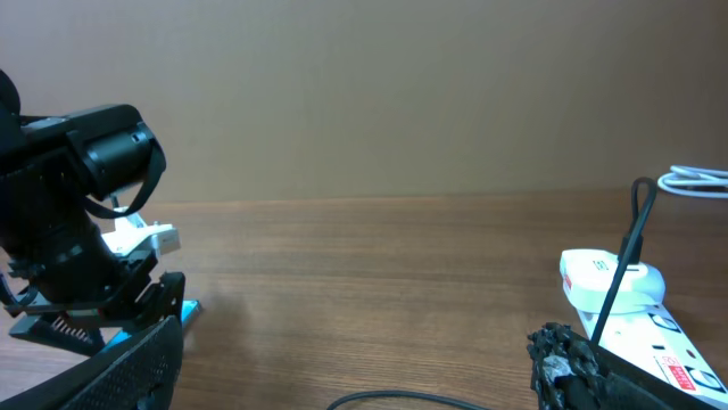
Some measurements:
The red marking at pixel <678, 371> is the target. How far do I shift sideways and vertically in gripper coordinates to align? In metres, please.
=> 0.217 m right, then 0.138 m down
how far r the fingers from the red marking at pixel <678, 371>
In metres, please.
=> 0.280 m
